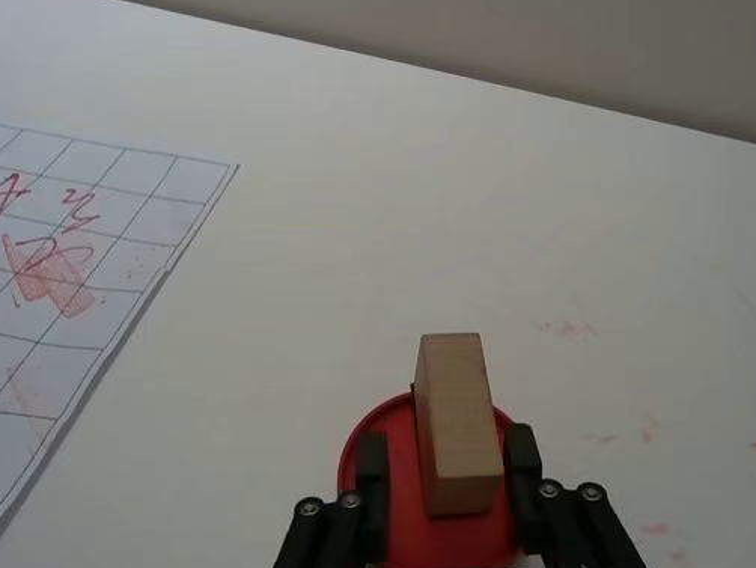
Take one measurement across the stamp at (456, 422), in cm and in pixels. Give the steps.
Real size ≈ 5.1 cm
Edges: (447, 334), (466, 515)
Size in the image = sqrt((466 - 447)^2 + (515 - 334)^2) = 182 px
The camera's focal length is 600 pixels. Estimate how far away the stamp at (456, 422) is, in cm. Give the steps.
Depth = focal length * real size / size in the image = 600 * 5.1 / 182 = 16.8 cm
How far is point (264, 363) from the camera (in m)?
0.222
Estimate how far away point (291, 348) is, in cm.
22.8
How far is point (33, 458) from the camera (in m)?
0.190
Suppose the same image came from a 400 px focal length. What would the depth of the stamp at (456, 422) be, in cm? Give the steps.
Depth = focal length * real size / size in the image = 400 * 5.1 / 182 = 11.2 cm
